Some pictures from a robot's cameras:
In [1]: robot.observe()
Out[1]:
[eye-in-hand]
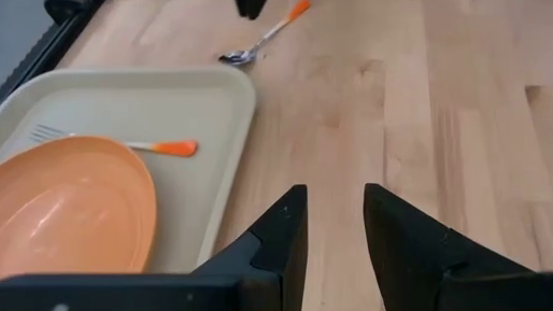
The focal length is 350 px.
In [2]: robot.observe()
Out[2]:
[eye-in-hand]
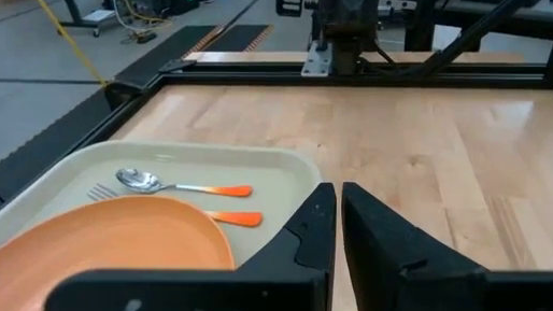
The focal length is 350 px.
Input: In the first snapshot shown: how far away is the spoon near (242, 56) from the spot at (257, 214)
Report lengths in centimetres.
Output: 22.5
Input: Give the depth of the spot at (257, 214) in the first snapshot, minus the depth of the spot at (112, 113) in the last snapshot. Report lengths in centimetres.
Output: -27.8
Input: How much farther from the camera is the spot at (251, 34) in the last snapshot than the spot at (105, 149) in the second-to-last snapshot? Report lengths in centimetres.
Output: 300.3
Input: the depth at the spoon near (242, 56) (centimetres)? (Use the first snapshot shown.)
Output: 45.9
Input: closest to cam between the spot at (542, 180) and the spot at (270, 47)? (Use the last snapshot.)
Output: spot at (542, 180)
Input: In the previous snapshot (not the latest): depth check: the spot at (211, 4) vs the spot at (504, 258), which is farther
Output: spot at (211, 4)
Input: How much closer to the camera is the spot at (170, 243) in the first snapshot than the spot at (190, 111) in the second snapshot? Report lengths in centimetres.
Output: 28.2
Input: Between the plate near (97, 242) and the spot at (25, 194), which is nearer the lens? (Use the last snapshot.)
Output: plate near (97, 242)
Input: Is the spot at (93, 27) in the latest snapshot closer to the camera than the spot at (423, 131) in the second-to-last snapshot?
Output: no
